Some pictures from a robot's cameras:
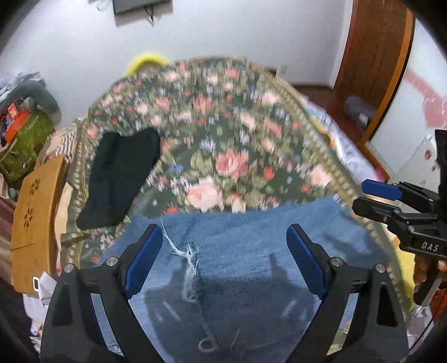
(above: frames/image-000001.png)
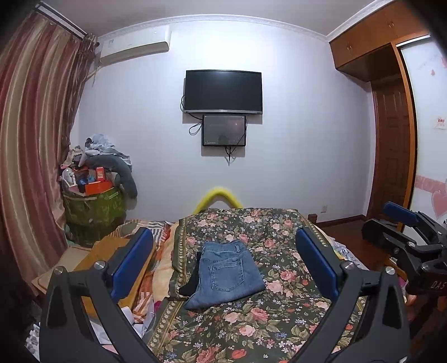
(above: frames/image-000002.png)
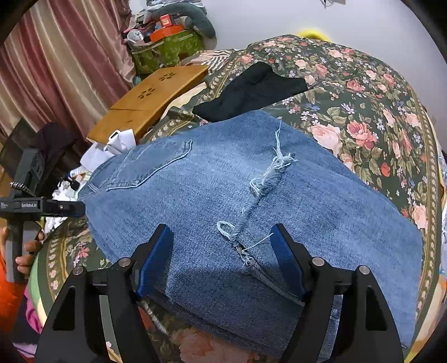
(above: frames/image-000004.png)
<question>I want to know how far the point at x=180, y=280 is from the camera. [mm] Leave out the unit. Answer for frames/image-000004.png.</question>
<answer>103</answer>
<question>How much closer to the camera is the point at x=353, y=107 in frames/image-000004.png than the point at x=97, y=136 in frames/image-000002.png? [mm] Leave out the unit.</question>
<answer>1127</answer>
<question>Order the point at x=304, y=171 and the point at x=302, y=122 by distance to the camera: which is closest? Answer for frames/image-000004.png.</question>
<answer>point at x=304, y=171</answer>
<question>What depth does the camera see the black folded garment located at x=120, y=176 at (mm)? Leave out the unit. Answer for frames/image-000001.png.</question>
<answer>351</answer>
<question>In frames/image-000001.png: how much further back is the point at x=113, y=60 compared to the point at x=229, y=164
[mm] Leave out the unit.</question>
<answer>538</answer>
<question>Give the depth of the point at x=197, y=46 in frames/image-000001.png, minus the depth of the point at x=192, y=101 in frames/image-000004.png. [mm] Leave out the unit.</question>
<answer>604</answer>
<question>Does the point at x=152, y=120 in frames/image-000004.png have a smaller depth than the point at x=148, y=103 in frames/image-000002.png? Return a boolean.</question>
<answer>true</answer>
